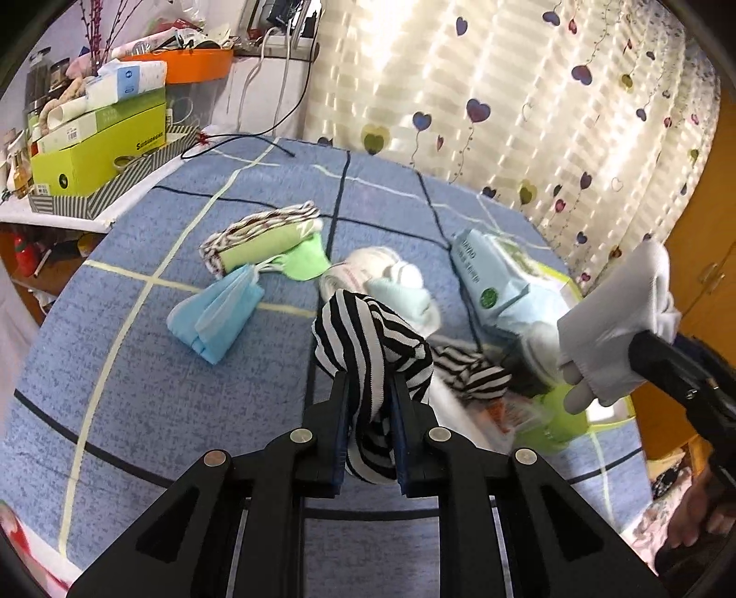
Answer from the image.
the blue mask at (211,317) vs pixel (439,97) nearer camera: the blue mask at (211,317)
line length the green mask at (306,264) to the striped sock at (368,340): 18 cm
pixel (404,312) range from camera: 21 cm
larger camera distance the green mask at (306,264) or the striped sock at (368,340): the green mask
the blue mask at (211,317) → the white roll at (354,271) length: 12 cm
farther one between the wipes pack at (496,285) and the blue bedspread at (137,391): the wipes pack
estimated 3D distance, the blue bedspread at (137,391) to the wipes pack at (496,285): 34 cm
